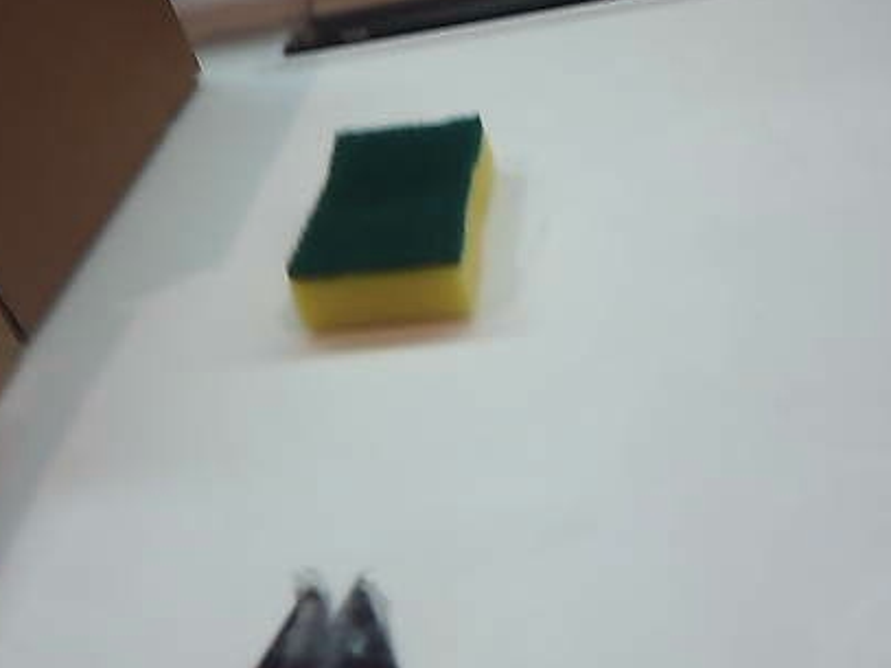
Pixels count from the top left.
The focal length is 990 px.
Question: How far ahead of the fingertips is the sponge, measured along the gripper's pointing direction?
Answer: Roughly 261 mm.

